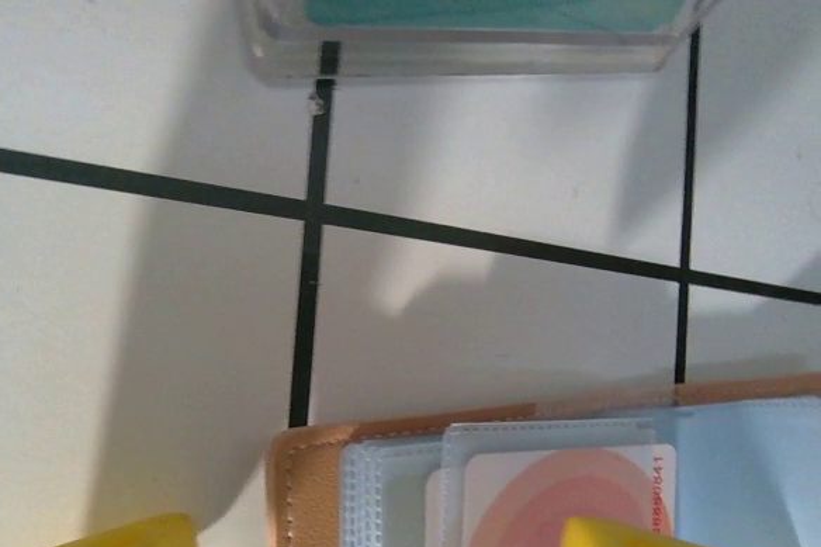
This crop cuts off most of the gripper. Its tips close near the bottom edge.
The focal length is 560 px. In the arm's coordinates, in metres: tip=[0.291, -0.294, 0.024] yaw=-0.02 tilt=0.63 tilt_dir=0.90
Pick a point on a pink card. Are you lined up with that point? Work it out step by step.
Pink card: at (519, 536)
Going straight down, the gripper lands at: (343, 518)
Gap right in the image ≈ 0.032 m
Gap up in the image ≈ -0.004 m
Image right, in the arm's axes = (cos(yaw), sin(yaw)) = (cos(-0.02), sin(-0.02)) = (1.000, -0.020)
Image up, in the arm's axes = (-sin(yaw), cos(yaw)) = (0.020, 1.000)
Move = gap right × image right + gap up × image up = 0.032 × (1.000, -0.020) + (-0.004) × (0.020, 1.000) = (0.032, -0.005) m
New position = tip + move = (0.291, -0.294) + (0.032, -0.005) = (0.323, -0.299) m
Length of the move = √(0.032² + (-0.005)²) = 0.032 m
Lined up (within 0.02 m)? 0.032 ≥ 0.02, so no
